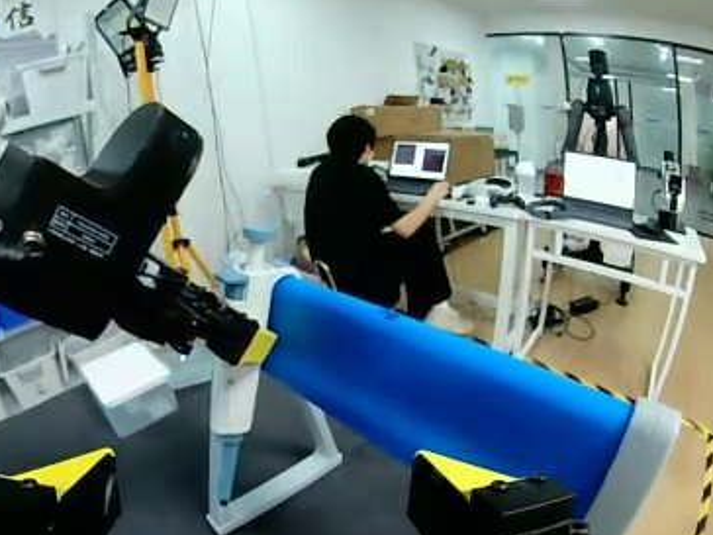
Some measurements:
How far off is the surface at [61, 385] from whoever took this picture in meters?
approximately 1.47 m

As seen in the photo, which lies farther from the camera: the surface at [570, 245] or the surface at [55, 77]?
the surface at [570, 245]

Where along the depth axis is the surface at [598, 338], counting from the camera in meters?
approximately 2.06 m

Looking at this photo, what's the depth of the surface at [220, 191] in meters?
approximately 2.51 m

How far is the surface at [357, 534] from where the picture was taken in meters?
approximately 0.34 m

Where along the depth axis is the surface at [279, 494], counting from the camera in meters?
approximately 0.38 m

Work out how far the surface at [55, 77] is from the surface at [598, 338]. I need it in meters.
approximately 2.96 m

